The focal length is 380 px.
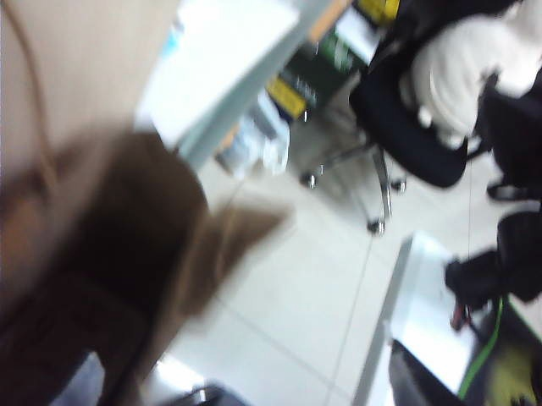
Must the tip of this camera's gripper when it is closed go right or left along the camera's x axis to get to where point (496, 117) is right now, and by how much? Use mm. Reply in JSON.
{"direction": "right", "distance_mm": 154}

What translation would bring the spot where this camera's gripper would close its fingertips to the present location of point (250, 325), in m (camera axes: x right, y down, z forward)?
(-0.074, 0.324, 1.053)

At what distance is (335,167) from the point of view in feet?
5.751

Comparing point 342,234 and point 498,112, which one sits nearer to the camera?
point 498,112

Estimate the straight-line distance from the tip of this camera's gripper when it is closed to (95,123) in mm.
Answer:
131

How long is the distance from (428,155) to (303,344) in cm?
74.9

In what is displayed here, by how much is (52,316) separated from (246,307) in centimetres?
96.3

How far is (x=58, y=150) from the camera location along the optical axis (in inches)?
6.43

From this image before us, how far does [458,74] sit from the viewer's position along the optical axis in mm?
1227

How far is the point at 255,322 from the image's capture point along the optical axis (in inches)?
45.66

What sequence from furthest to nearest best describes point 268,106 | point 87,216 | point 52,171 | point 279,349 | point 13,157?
point 268,106 > point 279,349 > point 87,216 > point 52,171 > point 13,157

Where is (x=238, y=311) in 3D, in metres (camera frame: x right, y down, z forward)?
(-0.119, 0.321, 1.145)

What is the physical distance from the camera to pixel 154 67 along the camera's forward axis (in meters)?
0.189

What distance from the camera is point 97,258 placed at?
273 millimetres

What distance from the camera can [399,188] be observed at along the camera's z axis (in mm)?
1905

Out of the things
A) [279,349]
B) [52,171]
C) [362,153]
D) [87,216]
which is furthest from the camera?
[362,153]

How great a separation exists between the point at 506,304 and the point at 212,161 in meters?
1.028

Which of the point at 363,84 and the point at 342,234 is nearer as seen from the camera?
the point at 363,84

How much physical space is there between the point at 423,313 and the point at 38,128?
16.31 inches

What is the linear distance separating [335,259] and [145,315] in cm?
125.5

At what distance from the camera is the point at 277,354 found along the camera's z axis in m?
1.157

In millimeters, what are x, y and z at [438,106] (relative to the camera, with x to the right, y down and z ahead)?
(527, -321, 1273)

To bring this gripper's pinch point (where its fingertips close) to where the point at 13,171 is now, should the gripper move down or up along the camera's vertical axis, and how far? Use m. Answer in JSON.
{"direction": "up", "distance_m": 0.051}

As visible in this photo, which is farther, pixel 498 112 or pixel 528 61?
pixel 528 61

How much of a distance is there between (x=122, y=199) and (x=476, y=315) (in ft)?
1.433

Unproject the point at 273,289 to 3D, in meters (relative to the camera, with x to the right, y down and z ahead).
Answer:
(-0.017, 0.279, 1.249)

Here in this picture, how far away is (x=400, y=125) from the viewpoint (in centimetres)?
130.2
